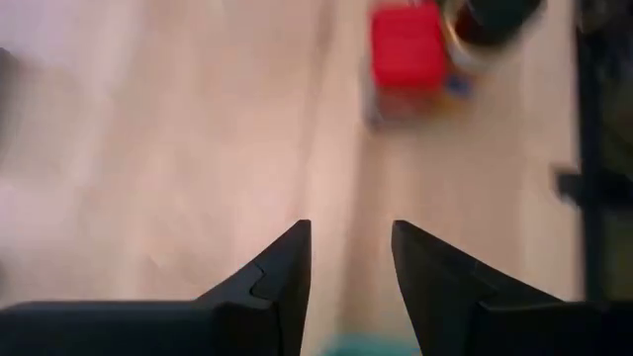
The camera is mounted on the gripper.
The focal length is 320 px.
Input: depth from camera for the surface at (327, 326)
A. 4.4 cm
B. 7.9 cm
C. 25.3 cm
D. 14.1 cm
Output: C
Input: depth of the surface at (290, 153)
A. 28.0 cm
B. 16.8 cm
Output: A
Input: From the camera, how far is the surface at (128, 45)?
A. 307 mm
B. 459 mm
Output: A
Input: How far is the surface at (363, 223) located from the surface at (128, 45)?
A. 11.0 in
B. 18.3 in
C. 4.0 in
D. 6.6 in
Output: A
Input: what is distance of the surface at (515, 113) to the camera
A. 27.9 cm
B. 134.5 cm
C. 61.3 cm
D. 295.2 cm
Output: A
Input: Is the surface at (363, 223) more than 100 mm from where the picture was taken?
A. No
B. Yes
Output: B
